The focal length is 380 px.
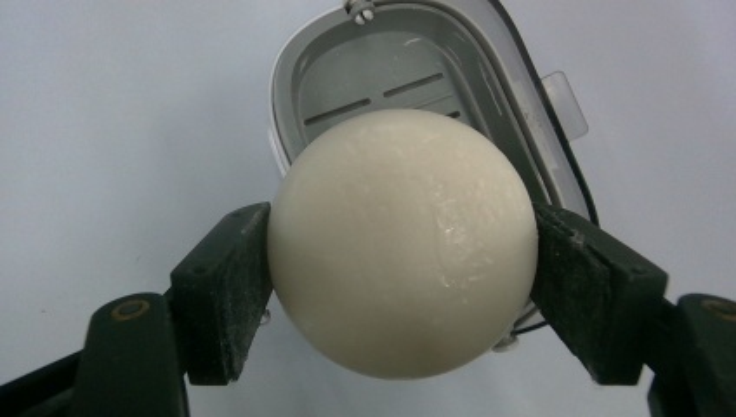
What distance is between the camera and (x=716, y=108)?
16.9 cm

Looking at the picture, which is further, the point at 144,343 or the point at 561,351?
the point at 561,351

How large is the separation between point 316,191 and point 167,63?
14.8 centimetres

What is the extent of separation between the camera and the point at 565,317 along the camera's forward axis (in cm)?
8.0

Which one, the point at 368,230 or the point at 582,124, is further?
the point at 582,124

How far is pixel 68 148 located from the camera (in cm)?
18.2

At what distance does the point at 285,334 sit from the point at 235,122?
10.2 cm

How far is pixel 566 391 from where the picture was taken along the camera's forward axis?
0.550 feet

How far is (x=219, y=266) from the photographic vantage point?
6.7 centimetres

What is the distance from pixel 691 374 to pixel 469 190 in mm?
45

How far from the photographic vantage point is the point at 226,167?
0.178 m

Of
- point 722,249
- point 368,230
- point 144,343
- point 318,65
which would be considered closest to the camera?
point 144,343

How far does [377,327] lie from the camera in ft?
0.256

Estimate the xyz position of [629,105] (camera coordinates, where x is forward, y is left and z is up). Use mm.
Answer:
(171, -119, 47)

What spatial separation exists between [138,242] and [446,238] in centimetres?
16.1

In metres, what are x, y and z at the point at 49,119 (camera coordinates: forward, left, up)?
(0.183, 0.155, 0.043)

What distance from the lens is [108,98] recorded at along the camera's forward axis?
0.597 feet

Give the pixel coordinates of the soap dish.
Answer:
(512,96)
